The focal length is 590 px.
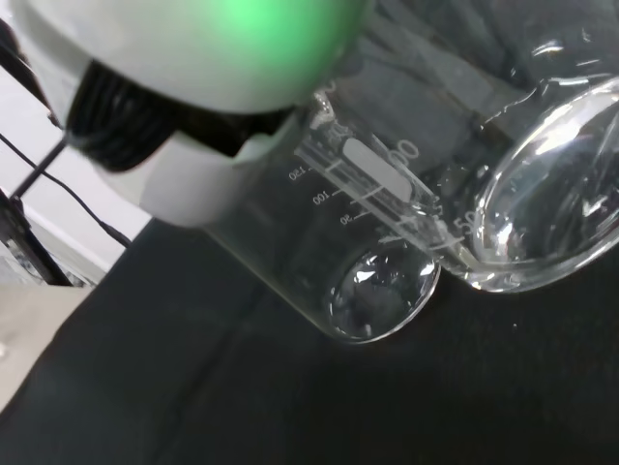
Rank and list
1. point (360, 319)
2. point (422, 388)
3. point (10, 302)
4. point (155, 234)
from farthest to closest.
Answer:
point (10, 302), point (155, 234), point (360, 319), point (422, 388)

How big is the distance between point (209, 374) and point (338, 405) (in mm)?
96

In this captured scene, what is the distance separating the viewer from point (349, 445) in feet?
0.712

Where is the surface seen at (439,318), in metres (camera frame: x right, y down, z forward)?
(0.048, 0.032, 0.225)

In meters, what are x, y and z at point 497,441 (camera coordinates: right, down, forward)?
(0.056, 0.063, 0.181)

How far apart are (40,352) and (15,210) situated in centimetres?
12.1

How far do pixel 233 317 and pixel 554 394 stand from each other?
18.5 centimetres

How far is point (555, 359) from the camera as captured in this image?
0.184 meters

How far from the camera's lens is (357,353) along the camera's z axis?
0.798 ft

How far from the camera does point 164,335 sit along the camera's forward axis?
0.361 meters

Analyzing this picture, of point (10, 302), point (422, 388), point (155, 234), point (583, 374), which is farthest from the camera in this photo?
point (10, 302)

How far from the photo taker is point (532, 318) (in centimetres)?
19.9

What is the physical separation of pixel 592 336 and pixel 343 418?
0.095 metres

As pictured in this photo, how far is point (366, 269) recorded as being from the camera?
0.268 metres

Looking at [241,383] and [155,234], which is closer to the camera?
[241,383]

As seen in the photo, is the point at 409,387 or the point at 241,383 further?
the point at 241,383

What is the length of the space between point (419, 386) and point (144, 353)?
208 millimetres

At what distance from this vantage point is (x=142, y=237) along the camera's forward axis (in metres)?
0.492

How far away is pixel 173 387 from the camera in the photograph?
32.0 centimetres

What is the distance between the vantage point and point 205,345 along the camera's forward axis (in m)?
0.324

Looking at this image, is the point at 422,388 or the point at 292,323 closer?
the point at 422,388

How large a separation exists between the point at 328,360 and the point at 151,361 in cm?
14.5

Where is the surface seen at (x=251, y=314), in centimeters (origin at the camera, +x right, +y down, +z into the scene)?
(-3.2, 4.3, 31.2)
